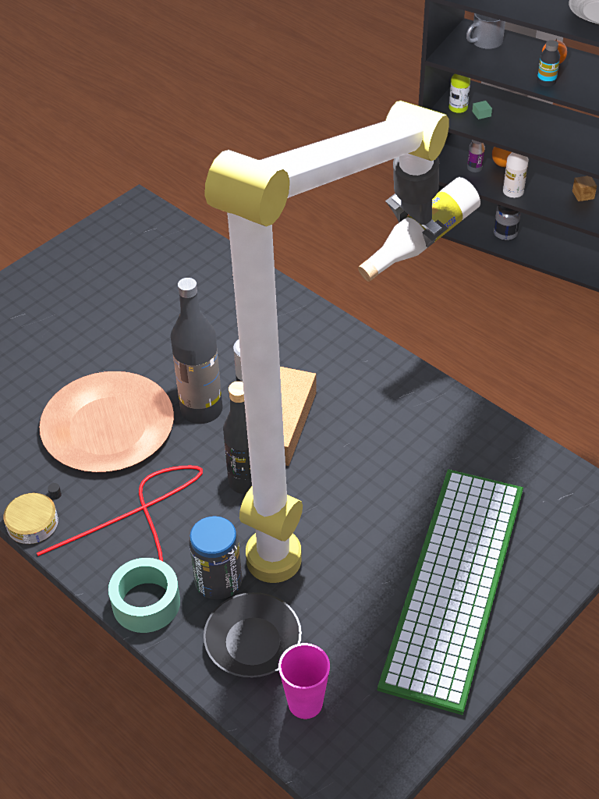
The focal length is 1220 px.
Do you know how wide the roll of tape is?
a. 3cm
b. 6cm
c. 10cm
c
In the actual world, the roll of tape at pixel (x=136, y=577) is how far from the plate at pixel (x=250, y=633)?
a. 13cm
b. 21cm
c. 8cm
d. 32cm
b
